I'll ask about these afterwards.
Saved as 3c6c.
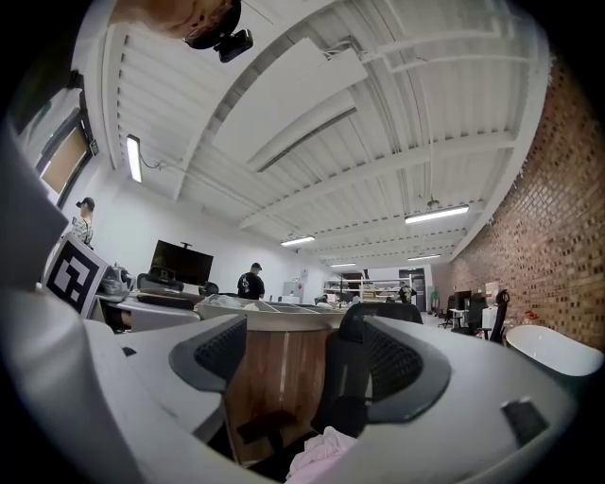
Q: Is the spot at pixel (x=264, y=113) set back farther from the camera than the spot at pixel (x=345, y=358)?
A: yes
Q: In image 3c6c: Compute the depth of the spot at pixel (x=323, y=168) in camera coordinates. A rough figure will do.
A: roughly 2.0 metres
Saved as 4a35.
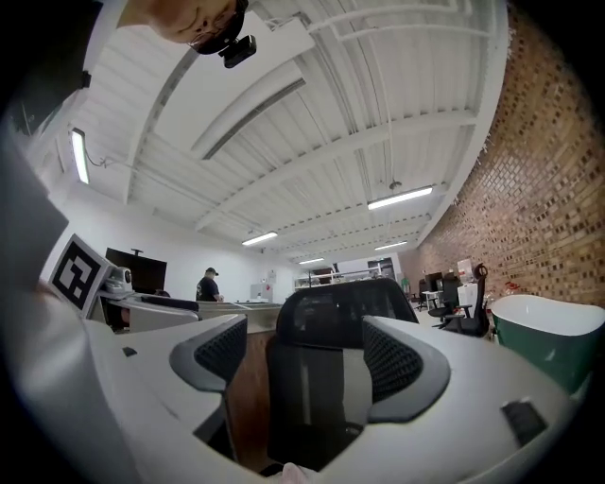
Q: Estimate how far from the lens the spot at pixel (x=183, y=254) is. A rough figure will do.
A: roughly 2.9 metres
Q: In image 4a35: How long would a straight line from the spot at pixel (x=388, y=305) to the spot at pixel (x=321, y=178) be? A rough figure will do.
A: roughly 2.4 metres
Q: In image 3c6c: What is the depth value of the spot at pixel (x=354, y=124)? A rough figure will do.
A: roughly 1.3 metres
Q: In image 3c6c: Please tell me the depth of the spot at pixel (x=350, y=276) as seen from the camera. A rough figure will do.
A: roughly 5.5 metres
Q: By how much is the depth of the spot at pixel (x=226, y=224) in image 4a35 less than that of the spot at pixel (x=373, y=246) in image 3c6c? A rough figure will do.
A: 1.0 metres
